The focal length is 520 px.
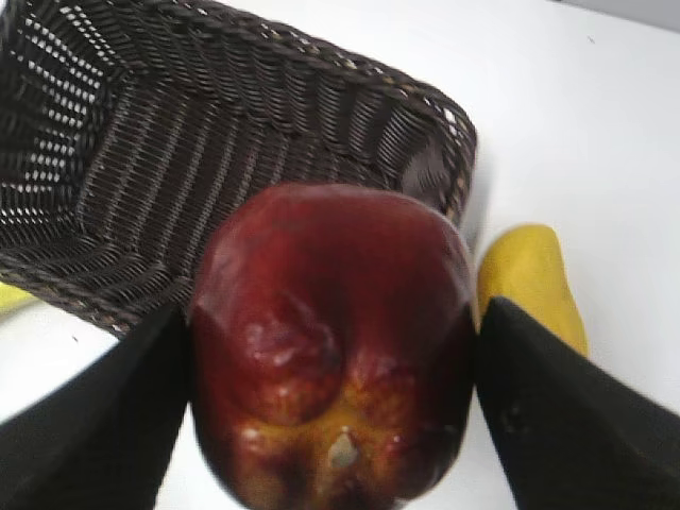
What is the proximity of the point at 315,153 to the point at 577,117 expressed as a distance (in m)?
0.181

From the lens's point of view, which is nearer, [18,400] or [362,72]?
[362,72]

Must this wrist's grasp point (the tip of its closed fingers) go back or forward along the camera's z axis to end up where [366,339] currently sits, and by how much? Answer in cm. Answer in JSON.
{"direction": "back", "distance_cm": 3.0}

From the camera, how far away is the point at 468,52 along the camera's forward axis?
1.201 feet

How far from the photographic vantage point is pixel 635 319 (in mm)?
337

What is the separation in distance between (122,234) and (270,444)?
34.1 cm

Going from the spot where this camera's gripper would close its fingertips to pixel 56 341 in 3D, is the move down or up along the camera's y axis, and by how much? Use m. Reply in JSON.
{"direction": "down", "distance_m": 0.055}

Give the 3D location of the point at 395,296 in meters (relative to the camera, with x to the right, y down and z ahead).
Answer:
(0.010, 0.011, 0.096)

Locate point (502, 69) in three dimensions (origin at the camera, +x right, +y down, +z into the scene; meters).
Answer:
(0.110, -0.114, 0.361)

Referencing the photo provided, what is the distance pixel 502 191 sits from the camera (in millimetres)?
357

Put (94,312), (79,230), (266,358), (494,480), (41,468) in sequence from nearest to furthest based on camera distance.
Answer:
(41,468) < (266,358) < (94,312) < (494,480) < (79,230)

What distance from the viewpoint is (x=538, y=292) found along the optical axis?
0.303 meters

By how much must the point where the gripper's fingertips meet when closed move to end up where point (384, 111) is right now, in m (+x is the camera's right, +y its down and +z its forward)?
(0.026, -0.100, 0.192)

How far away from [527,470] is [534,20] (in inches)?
13.54

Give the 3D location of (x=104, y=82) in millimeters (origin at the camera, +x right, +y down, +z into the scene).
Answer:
(-180, -116, 399)

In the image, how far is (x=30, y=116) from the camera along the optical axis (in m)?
0.359

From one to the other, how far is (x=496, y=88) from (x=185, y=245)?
249 mm

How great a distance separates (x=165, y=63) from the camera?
37.8 centimetres

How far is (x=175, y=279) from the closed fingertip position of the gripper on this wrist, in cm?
28.4

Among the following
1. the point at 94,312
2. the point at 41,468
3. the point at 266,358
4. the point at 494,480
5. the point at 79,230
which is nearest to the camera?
the point at 41,468

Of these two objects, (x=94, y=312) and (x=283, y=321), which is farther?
(x=94, y=312)

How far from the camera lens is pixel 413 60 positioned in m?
0.373

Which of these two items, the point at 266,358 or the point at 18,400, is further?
the point at 18,400

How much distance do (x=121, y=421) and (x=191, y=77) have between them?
1.111ft

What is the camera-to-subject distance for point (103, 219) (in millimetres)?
396

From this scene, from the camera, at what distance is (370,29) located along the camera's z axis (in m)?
0.380

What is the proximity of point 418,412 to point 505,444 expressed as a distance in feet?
0.086
